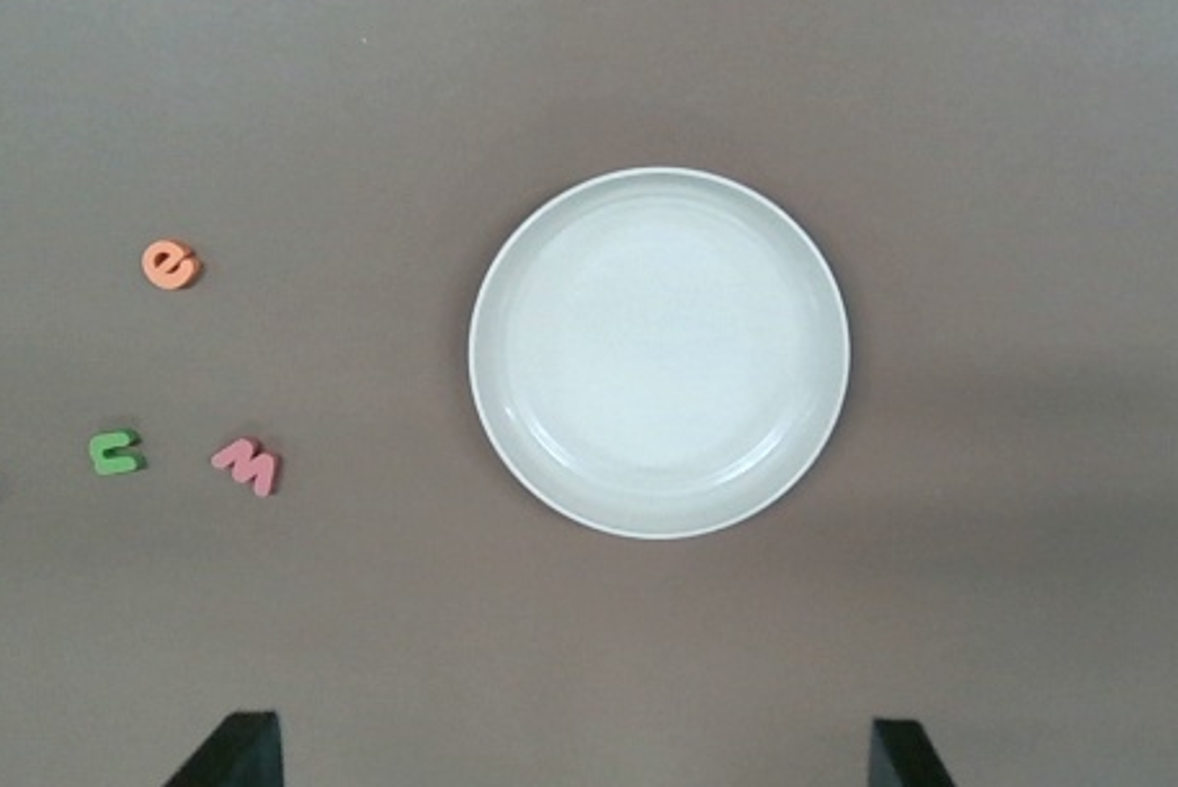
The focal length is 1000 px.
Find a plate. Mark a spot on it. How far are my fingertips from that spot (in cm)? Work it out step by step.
Where the fingertips would meet: pixel (585, 741), depth ≈ 16.4 cm
Plate: pixel (658, 349), depth ≈ 54.2 cm
Ahead = object depth - fingertip depth = 54.2 - 16.4 = 37.8 cm
Right of the fingertips ≈ 1.5 cm
Down from the fingertips ≈ -7.5 cm
Total distance = sqrt(ahead^2 + right^2 + down^2) = sqrt(37.8^2 + 1.5^2 + (-7.5)^2) = 38.6 cm
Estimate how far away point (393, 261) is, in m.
0.54
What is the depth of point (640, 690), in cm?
59.9
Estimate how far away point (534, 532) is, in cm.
57.4
